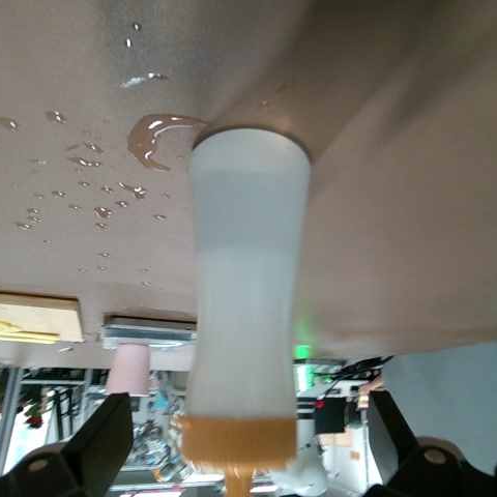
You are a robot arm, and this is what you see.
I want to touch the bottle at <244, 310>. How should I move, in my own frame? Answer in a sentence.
Travel 0.5 cm to the left, 2.8 cm up and 3.0 cm forward.

